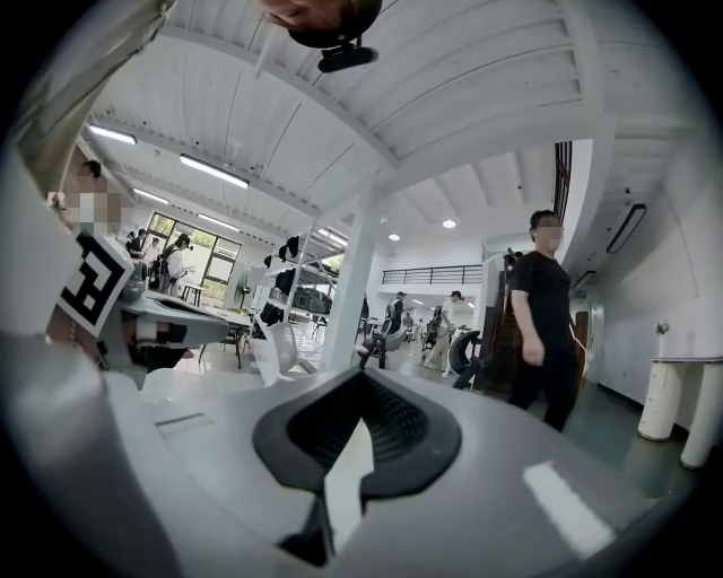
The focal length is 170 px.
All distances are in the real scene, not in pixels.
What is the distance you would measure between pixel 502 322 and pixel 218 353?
15.268 feet

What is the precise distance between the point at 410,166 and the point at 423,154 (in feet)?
0.59

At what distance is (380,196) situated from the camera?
193.3cm

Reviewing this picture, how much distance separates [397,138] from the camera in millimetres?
1404

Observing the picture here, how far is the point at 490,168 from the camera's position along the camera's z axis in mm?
2318

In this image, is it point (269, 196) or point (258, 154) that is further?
point (269, 196)

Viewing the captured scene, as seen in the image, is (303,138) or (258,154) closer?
(303,138)

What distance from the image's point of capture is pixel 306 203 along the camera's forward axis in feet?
9.28

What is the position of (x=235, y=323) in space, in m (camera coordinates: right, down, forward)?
(-1.693, 0.519, 1.862)

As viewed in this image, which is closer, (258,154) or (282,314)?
(282,314)

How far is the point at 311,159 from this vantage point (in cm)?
187.7

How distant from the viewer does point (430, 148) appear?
1.36m

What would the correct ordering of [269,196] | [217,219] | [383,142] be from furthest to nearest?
[217,219] → [269,196] → [383,142]

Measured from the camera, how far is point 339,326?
1.58 metres

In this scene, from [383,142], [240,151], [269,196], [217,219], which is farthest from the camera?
[217,219]

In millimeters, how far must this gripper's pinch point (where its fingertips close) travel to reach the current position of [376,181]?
2175

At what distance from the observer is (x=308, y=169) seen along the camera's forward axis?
205.4 centimetres

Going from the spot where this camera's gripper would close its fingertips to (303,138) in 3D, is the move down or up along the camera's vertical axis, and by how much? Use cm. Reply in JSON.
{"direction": "up", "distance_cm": 174.8}

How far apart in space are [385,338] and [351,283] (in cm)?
64.4

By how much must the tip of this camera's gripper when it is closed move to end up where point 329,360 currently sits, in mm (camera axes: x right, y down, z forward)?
(-342, 689, 1421)

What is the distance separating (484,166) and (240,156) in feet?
13.25

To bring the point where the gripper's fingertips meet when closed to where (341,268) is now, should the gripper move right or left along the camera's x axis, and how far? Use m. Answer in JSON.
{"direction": "left", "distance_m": 0.251}

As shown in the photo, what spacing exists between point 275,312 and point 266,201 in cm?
260.2

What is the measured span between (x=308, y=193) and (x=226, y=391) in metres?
2.97

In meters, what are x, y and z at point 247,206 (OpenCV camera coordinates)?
(-2.674, -1.770, 3.205)

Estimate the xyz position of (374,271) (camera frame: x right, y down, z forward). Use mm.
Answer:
(290, -397, 5452)

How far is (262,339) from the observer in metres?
2.89
